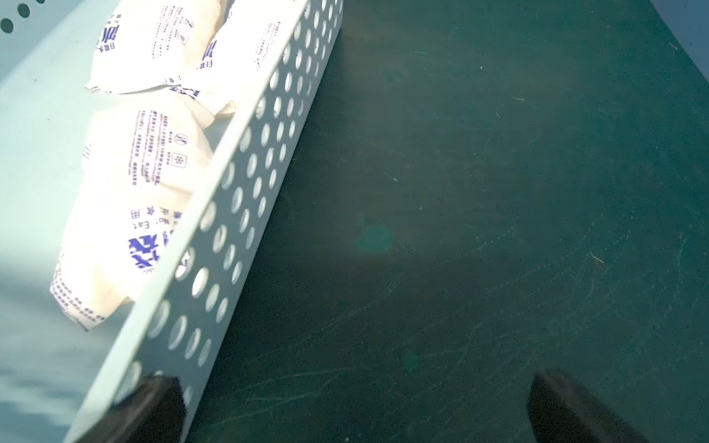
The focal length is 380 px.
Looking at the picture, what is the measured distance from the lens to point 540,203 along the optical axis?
0.211 meters

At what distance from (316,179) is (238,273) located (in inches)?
2.78

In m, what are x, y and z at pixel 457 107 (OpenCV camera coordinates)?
(0.067, -0.070, 0.241)

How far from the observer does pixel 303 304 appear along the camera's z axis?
0.583 feet

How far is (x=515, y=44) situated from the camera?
10.74 inches

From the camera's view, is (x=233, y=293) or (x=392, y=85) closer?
(x=233, y=293)

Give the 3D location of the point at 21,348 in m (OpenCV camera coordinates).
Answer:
(-0.141, 0.050, 0.161)

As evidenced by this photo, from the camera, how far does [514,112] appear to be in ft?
0.792

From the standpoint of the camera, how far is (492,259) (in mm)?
194

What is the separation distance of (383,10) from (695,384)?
0.277 meters

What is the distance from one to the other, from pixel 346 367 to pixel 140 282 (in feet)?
0.295

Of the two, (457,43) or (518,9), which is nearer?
(457,43)

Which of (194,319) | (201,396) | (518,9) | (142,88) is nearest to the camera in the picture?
(194,319)

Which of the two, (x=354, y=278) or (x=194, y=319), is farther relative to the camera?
(x=354, y=278)

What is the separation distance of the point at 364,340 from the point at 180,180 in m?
0.101

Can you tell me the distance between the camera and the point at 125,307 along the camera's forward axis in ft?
0.554

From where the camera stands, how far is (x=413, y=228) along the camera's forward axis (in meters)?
0.199

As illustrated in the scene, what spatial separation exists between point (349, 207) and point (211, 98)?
97mm

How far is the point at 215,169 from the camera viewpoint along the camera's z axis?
0.356 feet

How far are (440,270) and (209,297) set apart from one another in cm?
10.9

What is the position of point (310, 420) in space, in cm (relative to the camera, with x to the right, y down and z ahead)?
(-1.8, 7.4, 15.8)

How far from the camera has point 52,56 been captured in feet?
0.782

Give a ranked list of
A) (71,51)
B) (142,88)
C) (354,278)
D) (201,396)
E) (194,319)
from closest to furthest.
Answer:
(194,319) → (201,396) → (354,278) → (142,88) → (71,51)
